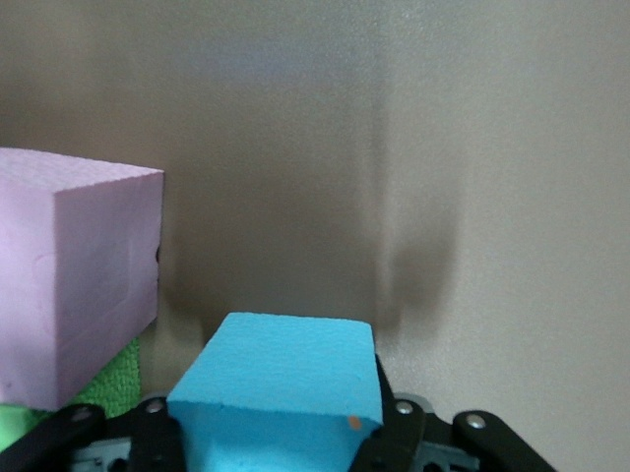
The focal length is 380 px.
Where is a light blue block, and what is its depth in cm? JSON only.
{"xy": [279, 395], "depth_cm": 10.3}
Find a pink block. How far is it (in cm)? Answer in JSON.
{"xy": [82, 218], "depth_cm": 10.1}
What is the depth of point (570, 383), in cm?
15.3
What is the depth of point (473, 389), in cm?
15.7
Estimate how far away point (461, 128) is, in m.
0.13
